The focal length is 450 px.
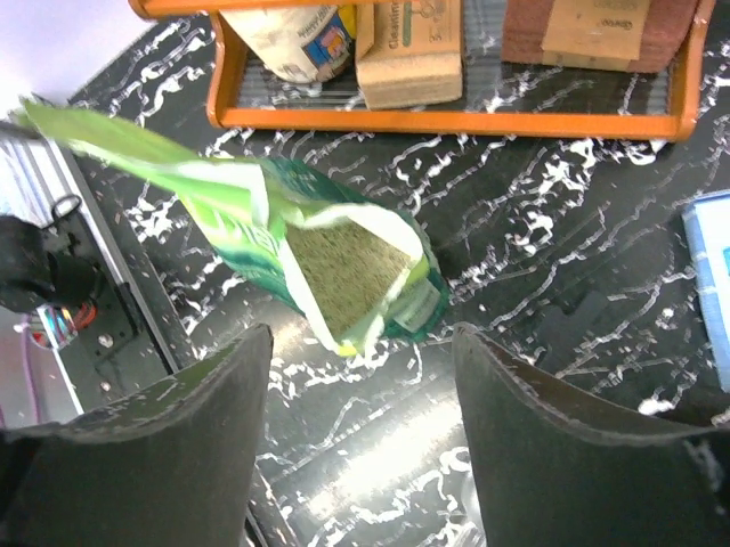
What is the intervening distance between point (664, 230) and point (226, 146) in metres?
0.481

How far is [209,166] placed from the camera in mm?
199

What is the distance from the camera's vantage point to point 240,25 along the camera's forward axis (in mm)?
401

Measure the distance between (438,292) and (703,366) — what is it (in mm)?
237

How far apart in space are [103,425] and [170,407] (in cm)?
1.3

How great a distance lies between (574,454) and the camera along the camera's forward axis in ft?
0.210

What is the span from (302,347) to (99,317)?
0.266 meters

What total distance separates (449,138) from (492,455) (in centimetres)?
41.9

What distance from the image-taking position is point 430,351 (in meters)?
0.445

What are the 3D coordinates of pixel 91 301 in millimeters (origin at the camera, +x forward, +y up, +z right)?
(540, -28, -339)

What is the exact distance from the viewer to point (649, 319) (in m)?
0.401

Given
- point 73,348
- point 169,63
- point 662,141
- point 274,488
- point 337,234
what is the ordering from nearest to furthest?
point 337,234 < point 662,141 < point 274,488 < point 73,348 < point 169,63

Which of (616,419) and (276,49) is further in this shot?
(276,49)

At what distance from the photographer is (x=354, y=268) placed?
24.4 centimetres

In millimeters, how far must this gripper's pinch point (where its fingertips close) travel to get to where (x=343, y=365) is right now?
325

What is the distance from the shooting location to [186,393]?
88 millimetres

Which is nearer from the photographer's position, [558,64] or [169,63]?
[558,64]

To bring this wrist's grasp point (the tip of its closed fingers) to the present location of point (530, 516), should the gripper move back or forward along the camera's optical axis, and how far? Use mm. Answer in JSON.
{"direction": "back", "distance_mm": 68}

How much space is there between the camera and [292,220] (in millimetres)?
218

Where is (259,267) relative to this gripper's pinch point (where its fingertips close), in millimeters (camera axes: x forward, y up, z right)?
(211, 28, -87)

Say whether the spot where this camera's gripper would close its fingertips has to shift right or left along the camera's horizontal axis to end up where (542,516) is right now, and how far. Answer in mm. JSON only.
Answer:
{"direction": "right", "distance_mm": 32}

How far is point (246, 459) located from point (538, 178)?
1.351ft

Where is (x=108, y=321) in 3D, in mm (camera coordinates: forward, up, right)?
(536, -53, -315)

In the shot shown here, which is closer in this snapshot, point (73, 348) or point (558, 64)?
point (558, 64)

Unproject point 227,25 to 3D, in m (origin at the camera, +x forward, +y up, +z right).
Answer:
(0.509, 0.291, -0.163)

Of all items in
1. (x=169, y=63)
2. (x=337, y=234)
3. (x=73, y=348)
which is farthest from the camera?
(x=169, y=63)

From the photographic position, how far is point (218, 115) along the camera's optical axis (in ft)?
1.690
